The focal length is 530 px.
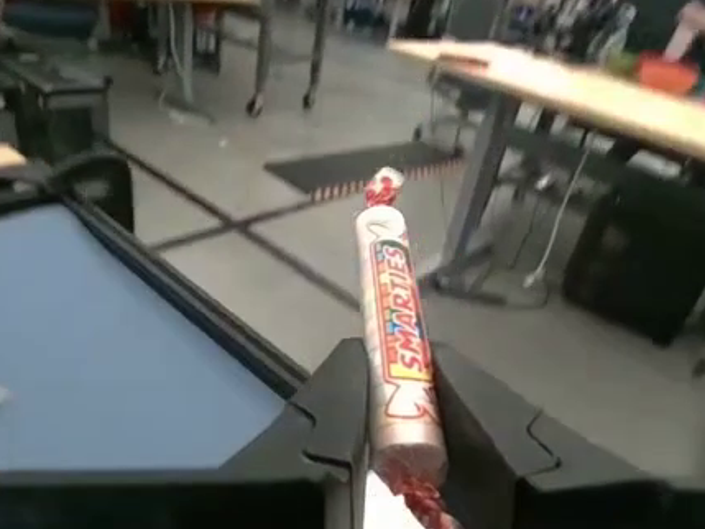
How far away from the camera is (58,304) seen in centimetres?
43.1

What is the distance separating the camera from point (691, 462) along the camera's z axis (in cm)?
154.4

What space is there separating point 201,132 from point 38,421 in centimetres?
301.8

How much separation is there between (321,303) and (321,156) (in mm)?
1465

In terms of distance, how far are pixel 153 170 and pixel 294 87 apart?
197.7cm

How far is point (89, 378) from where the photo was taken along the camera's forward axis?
0.372 metres

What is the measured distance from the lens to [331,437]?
2.56 inches

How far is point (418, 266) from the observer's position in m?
2.203

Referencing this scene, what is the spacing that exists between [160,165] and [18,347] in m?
2.425

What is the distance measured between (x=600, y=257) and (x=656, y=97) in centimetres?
60.5

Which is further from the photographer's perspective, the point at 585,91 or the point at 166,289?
the point at 585,91

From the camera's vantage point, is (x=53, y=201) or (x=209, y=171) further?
(x=209, y=171)

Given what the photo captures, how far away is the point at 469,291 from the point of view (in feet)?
6.927

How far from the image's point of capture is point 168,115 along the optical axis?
328.2 cm

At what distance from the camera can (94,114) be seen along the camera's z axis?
80.12 inches

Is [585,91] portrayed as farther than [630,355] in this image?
No

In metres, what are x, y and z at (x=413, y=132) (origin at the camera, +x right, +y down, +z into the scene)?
(0.441, -0.960, 3.876)

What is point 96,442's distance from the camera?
1.084ft

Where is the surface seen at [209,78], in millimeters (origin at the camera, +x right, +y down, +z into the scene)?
(-1084, -1413, 4037)

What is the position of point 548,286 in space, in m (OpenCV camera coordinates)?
(0.833, 0.095, 2.265)

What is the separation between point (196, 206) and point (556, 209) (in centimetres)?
171.9

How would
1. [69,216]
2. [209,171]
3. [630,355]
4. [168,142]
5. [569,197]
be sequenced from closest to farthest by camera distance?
[69,216] < [630,355] < [569,197] < [209,171] < [168,142]

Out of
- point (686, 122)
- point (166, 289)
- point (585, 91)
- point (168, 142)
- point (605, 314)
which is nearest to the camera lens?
point (166, 289)
